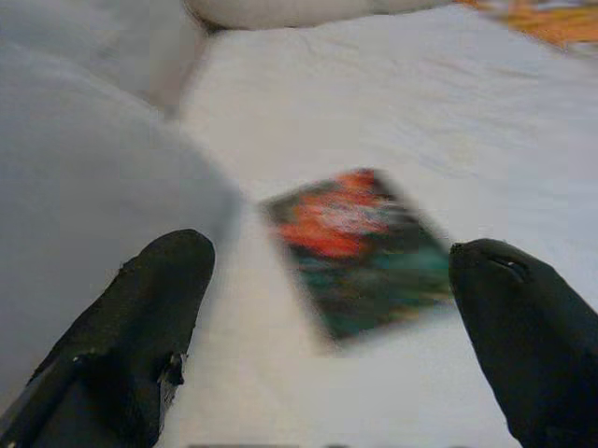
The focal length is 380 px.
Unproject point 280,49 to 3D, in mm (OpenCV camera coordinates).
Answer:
(-48, -403, 855)

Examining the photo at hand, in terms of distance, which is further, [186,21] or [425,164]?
[186,21]

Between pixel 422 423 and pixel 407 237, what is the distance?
16.7 centimetres

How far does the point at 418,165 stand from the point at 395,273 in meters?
0.194

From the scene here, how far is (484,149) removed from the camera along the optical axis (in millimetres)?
498

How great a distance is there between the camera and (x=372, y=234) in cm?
37.7

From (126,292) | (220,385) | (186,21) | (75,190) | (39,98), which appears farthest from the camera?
(186,21)

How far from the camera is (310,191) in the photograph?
1.439 ft

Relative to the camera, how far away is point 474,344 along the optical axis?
0.288 ft

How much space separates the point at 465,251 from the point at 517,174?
0.422m

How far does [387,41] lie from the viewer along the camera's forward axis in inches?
33.40

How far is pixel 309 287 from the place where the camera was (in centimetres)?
34.1

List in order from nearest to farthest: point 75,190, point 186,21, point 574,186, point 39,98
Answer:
point 75,190 < point 39,98 < point 574,186 < point 186,21

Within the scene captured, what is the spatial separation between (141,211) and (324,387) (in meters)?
0.177

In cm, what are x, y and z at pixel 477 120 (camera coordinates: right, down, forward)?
(25.7, -15.8, 55.4)

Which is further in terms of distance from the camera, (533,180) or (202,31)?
(202,31)

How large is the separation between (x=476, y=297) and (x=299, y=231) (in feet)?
1.008

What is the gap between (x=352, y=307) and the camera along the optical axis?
12.55 inches

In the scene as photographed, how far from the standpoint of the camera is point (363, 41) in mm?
857

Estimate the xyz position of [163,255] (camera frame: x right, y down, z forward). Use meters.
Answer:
(-0.030, 0.006, 0.083)

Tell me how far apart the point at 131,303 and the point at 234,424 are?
0.769ft

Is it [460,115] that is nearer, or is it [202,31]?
[460,115]

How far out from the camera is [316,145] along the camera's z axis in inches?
21.07
